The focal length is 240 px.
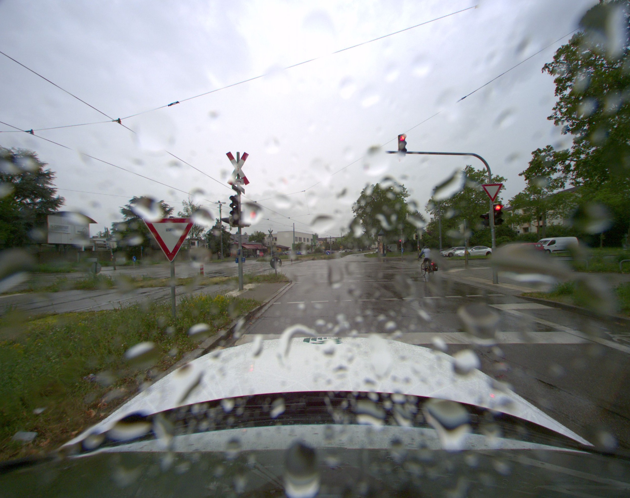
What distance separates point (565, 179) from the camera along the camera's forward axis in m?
14.4

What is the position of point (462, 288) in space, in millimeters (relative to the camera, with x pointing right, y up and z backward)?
(5205, -1459, -8578)

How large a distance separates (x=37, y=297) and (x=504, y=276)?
18827 millimetres

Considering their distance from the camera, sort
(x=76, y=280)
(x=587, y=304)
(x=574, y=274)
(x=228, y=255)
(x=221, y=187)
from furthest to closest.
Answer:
(x=228, y=255) > (x=76, y=280) > (x=574, y=274) > (x=587, y=304) > (x=221, y=187)

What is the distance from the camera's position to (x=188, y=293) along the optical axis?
6.23 m

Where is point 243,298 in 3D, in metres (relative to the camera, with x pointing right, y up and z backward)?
(-2.02, -1.36, -6.30)

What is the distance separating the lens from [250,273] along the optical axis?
13.5 metres

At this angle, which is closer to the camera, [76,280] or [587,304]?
[587,304]

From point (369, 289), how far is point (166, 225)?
22.0 feet

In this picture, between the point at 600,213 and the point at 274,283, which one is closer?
the point at 274,283

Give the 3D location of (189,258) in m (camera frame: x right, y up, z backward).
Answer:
(-28.24, -2.42, -51.16)

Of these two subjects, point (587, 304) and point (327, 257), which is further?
point (327, 257)

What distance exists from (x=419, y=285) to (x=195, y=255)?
41511 millimetres

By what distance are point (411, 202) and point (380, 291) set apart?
7002 centimetres

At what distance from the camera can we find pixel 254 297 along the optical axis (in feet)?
22.8

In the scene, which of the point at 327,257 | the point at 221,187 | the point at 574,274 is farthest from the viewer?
the point at 327,257

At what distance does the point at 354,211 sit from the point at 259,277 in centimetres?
4617

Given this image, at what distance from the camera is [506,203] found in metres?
40.4

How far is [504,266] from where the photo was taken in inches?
590

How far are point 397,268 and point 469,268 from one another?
4.47 m

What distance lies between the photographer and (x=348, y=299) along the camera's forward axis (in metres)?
7.04

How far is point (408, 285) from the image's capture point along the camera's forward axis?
30.8 feet

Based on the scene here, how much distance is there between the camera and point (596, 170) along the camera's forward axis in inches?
449
